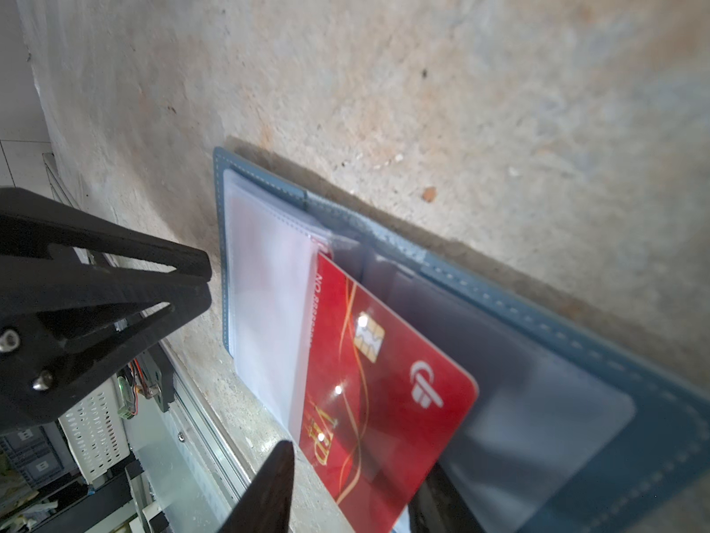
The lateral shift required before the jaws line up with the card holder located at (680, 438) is 6.1 centimeters right.
